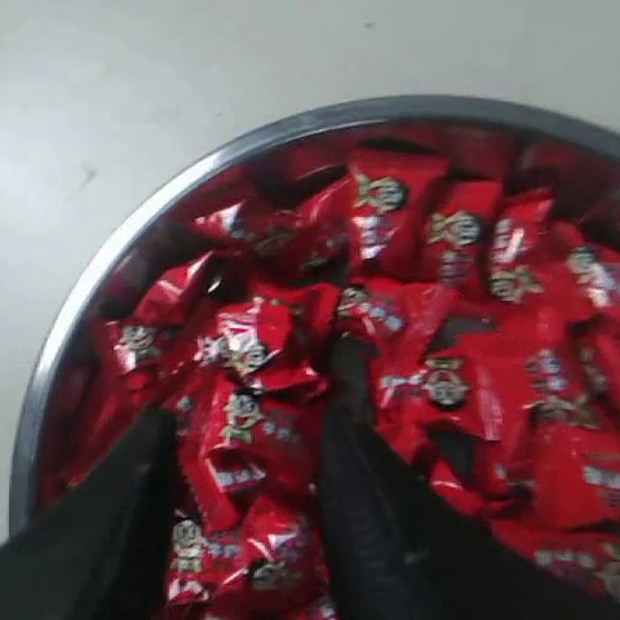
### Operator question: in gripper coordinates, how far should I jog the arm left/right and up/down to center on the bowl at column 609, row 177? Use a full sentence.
The gripper should go 0.098 m to the right and 0.038 m up.

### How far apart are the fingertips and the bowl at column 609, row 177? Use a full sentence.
From the fingertips, the distance to the bowl at column 609, row 177 comes to 0.126 m.

